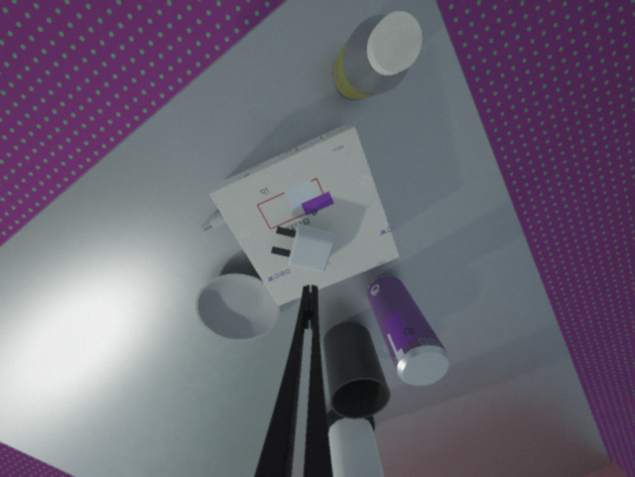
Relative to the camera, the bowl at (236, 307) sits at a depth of 376 mm.
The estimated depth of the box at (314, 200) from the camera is 267 mm.
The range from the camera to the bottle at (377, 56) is 164 mm.
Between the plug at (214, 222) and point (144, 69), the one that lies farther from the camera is point (144, 69).
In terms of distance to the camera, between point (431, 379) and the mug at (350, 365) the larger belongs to the mug at (350, 365).
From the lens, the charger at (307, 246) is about 259 mm away.
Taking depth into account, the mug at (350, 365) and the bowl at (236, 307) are 169 mm apart.
